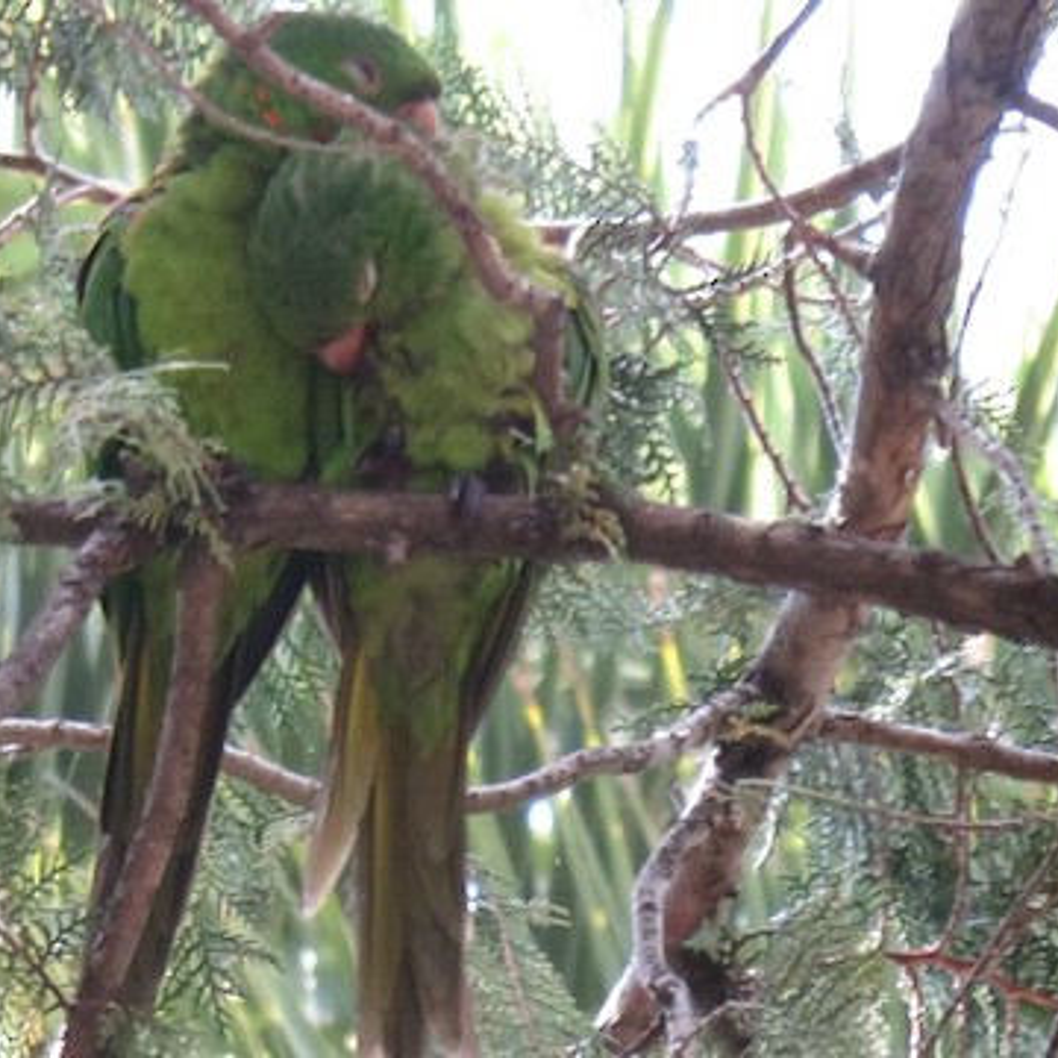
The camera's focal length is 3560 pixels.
Is the small branch at (762, 207) small enough across to fit a 0.7 inches opening?
Answer: Yes
Please report the distance between the lens and the small branch at (762, 207). Roughly is fine.
Answer: 44 inches
